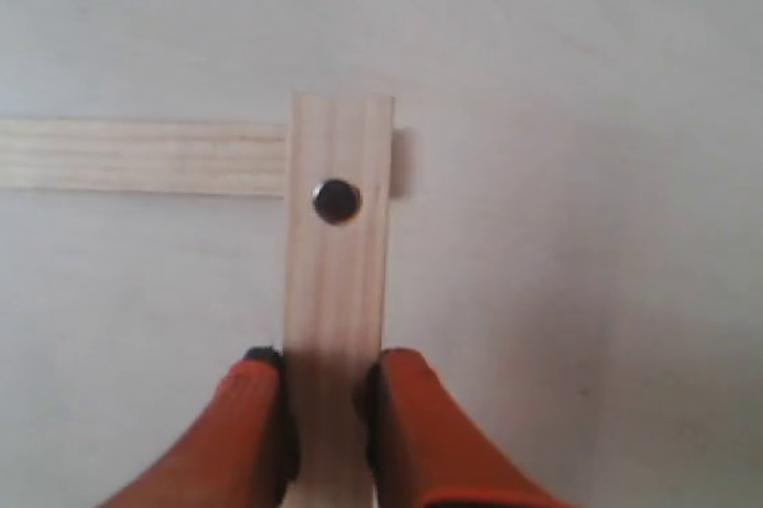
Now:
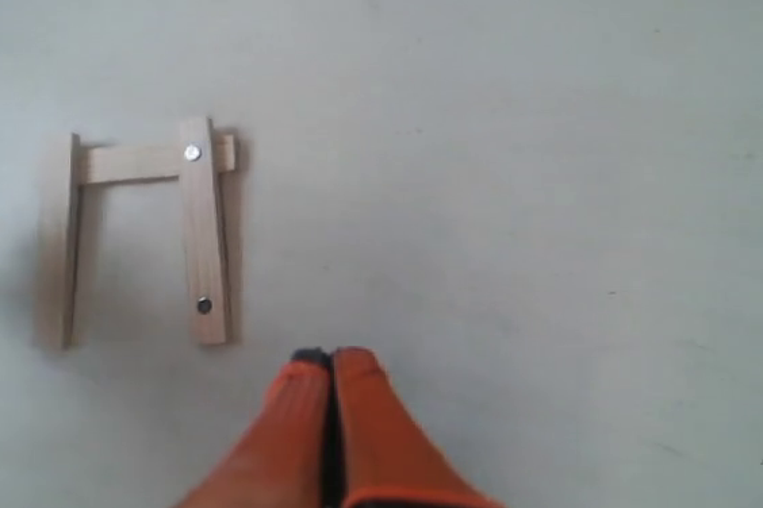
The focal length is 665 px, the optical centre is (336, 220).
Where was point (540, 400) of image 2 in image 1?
out of view
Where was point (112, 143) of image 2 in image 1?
[138, 120]
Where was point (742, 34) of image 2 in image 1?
out of view
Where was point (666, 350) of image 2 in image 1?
out of view
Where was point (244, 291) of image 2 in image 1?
hidden
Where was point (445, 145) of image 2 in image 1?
out of view
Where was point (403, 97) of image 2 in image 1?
[761, 38]
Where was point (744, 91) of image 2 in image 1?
out of view
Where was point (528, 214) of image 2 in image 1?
out of view
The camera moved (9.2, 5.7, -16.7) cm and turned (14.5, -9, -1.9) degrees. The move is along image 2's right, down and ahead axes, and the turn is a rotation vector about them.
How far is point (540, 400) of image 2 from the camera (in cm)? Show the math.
In image 1: out of view, so can't triangulate
Estimated depth ≈ 27.4 cm
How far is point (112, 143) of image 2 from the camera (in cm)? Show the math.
In image 1: (138, 120)
Lens distortion: small
Corrected for the turn = (138, 120) rotated by (-14.5, 9, 1.9) degrees = (249, 286)
Disparity in y = 286 - 143 = 143 px
Pixels from centre = 286 - 220 = 66 px
Depth = (focal length × move down - pixels from centre × move ahead) / disparity = (665 × 5.7 - 66 × (-16.7)) / 143 = (3790.5 - (-1102.2)) / 143 = 4892.7 / 143 = 34.2 cm
